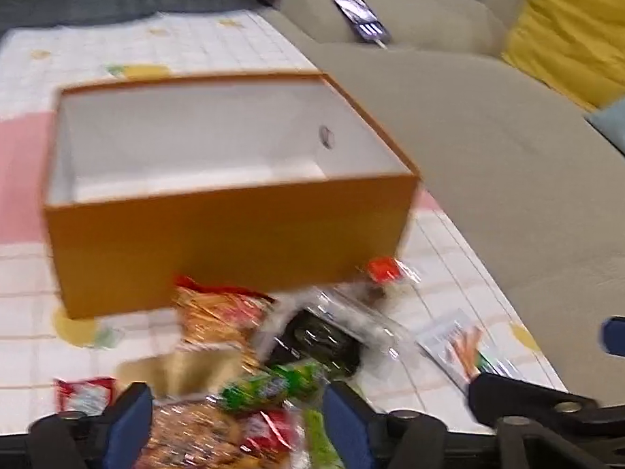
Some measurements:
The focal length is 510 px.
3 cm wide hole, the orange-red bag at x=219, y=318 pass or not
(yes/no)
No

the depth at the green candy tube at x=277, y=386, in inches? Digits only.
13.0

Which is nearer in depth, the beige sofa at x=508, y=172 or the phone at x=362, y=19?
beige sofa

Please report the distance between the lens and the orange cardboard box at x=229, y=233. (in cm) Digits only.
38.4

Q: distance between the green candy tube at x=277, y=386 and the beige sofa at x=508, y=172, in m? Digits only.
0.546

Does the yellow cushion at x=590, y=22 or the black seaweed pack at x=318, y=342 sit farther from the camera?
yellow cushion

